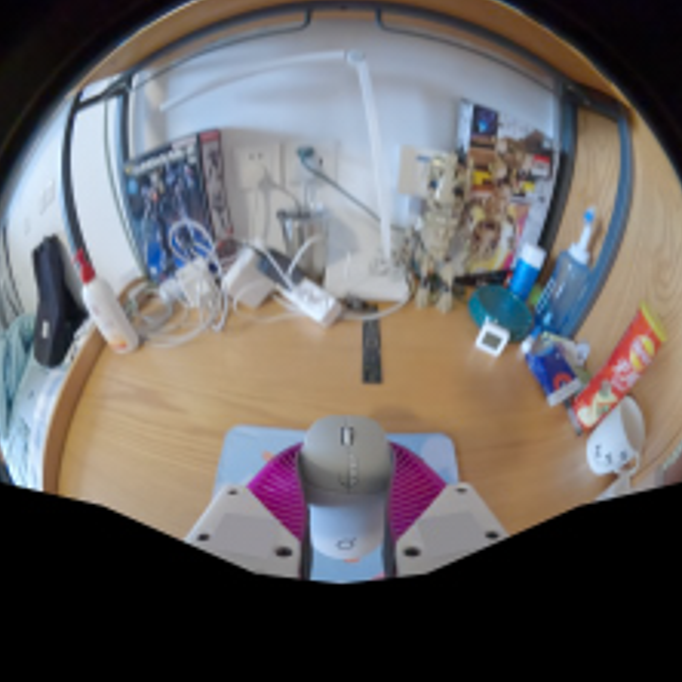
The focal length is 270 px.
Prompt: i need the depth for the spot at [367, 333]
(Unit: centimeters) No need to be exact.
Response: ~39 centimeters.

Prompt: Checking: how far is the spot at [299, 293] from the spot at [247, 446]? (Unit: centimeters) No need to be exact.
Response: ~23 centimeters.

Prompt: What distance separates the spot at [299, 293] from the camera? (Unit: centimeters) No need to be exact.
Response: ~39 centimeters.

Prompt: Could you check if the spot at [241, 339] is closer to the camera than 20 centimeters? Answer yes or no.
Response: No.

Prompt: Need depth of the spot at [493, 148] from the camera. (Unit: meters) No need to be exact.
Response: ~0.28 meters.

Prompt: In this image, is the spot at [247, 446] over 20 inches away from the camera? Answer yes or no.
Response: No.

